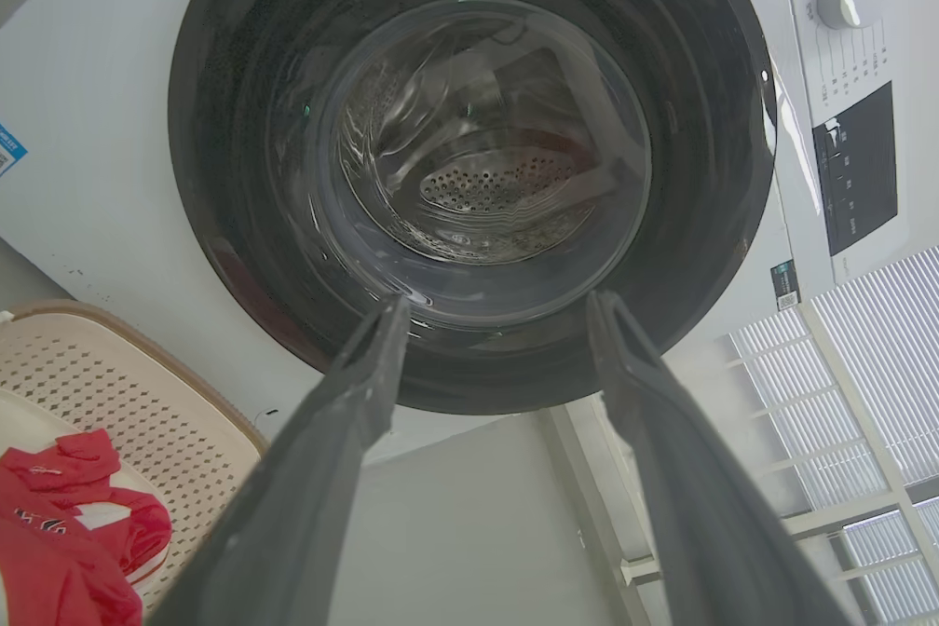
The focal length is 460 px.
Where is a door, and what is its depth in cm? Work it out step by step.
Pixel: (231, 141)
Edge pixels: (178, 185), (768, 185)
Size in the image = 768 - 178 = 590 px
Actual size ≈ 49.5 cm
Depth = focal length * actual size / size in the image = 460 * 49.5 / 590 = 38.6 cm
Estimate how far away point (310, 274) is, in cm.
43.2
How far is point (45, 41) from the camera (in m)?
0.350
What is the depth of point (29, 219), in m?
0.436
